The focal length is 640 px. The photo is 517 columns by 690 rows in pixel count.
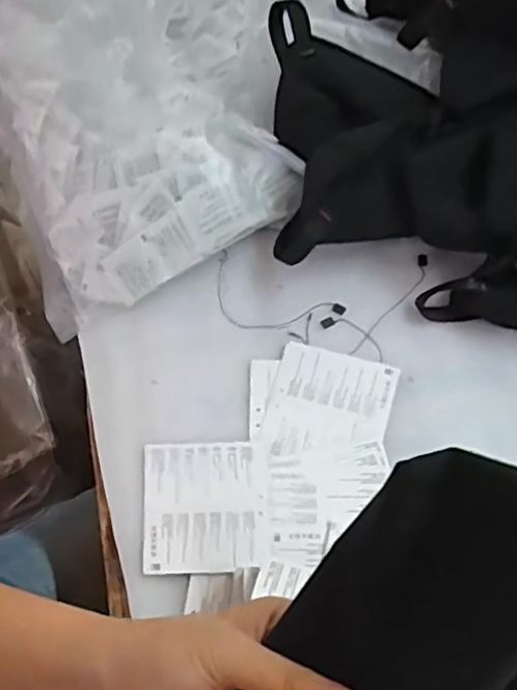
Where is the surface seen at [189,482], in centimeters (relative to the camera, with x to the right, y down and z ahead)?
(-5.2, 10.5, 46.0)

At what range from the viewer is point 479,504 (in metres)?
0.198

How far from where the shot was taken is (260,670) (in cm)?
21.2

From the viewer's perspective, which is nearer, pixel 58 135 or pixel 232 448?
pixel 232 448

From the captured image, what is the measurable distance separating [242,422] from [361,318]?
13.6 cm

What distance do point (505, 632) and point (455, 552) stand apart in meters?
0.031

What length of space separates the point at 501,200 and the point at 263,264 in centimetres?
18.4

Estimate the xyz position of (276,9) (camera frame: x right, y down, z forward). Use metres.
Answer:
(0.010, -0.255, 0.606)

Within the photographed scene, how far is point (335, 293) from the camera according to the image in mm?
556

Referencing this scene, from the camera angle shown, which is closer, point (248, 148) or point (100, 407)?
point (100, 407)

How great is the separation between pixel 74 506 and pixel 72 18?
43.6cm

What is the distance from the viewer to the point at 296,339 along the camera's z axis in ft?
1.742

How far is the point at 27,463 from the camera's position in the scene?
25.24 inches

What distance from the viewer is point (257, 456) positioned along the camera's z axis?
468 mm

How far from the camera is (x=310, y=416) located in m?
0.495

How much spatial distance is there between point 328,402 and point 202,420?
9.8 cm

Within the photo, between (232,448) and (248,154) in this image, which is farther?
(248,154)

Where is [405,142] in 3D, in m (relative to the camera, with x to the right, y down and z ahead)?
(0.110, -0.143, 0.562)

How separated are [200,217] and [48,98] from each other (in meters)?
0.170

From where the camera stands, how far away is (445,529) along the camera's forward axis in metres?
0.202

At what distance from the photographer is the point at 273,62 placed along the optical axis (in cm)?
62.7

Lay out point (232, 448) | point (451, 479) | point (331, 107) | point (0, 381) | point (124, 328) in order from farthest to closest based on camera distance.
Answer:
point (0, 381) → point (331, 107) → point (124, 328) → point (232, 448) → point (451, 479)

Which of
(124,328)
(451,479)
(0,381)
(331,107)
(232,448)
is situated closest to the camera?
(451,479)
